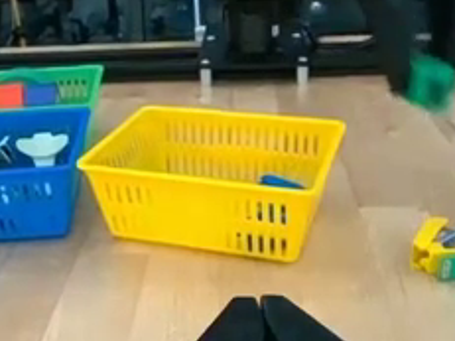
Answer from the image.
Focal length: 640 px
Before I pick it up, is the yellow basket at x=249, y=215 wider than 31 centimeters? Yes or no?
no
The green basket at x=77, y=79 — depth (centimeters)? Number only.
58.7
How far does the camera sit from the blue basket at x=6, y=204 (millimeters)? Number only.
409
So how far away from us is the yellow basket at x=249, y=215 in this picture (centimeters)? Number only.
36.8
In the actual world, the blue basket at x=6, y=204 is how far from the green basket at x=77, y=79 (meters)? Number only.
0.213
